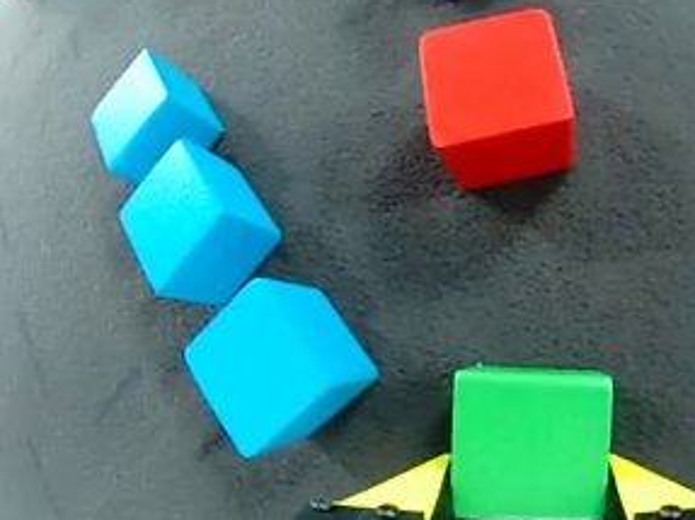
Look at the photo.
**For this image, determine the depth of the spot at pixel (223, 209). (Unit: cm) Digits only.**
12.4

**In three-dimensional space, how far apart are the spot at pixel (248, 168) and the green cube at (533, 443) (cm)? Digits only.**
11.7

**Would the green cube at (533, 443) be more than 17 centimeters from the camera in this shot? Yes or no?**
no

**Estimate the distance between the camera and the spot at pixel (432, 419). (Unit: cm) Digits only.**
12.3

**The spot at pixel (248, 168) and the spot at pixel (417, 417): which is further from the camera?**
spot at pixel (248, 168)

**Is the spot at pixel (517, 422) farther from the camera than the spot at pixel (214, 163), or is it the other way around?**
spot at pixel (214, 163)

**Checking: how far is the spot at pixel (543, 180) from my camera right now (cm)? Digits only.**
12.1

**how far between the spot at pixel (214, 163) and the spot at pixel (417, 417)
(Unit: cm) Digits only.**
8.9

